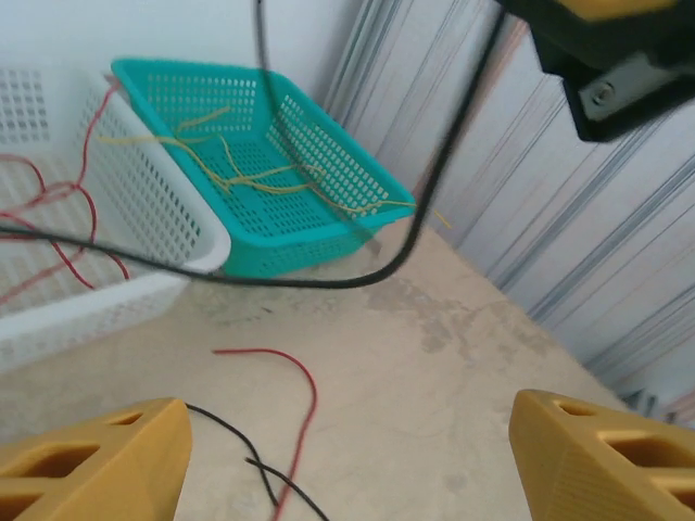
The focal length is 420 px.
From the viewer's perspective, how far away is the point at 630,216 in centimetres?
58.5

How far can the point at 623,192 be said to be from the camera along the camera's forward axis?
583mm

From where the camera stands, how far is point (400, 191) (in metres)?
0.547

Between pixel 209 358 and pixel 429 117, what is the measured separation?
56.5 centimetres

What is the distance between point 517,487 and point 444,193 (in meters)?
0.490

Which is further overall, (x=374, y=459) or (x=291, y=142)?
(x=291, y=142)

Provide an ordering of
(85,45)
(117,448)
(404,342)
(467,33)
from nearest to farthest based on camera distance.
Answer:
(117,448) → (404,342) → (85,45) → (467,33)

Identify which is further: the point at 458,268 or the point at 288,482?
the point at 458,268

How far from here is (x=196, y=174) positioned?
1.360 ft

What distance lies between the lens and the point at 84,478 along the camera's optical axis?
61 mm

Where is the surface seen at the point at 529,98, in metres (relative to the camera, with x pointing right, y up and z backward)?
(0.281, 0.241, -0.633)

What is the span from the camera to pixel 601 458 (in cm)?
6.3

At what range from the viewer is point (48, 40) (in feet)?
1.698

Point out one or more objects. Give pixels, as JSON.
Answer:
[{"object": "black cable", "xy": [260, 465]}, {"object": "red cable", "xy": [314, 395]}]

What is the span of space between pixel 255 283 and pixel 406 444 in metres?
0.228

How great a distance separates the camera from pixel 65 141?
1.636 feet

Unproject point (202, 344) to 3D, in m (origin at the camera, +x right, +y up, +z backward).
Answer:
(-0.134, -0.083, -0.404)

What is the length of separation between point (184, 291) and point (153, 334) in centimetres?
6.0
